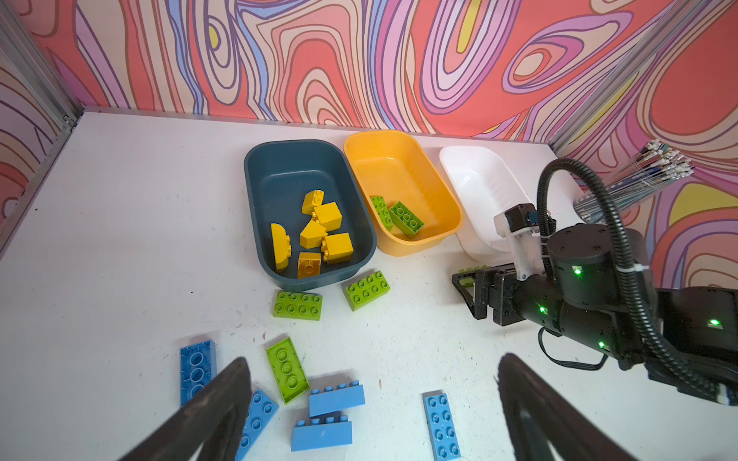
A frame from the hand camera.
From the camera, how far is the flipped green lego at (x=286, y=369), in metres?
From where the picture was taken, the flipped green lego at (x=286, y=369) is about 0.319 metres away.
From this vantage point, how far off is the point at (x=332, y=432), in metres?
The point at (x=332, y=432) has a depth from the camera of 0.279 metres.
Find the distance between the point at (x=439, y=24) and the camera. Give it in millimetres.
The point at (x=439, y=24) sits 512 millimetres from the camera.
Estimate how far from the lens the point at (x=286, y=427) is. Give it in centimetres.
Looking through the camera, the point at (x=286, y=427) is about 29.7 centimetres away.
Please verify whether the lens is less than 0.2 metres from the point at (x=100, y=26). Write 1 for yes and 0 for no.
0
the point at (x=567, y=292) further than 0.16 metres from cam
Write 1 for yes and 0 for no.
1
